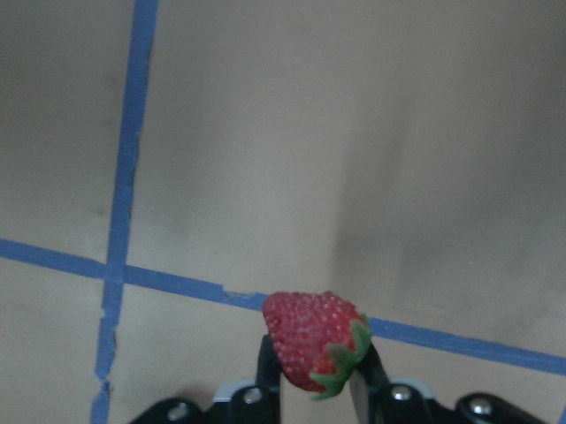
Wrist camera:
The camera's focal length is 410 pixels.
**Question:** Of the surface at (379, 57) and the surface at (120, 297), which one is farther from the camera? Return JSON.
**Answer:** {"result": "surface at (120, 297)"}

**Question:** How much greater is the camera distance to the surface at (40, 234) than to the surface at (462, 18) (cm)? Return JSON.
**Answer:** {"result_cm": 3.1}

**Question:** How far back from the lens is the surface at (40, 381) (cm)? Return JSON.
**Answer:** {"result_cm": 21.9}

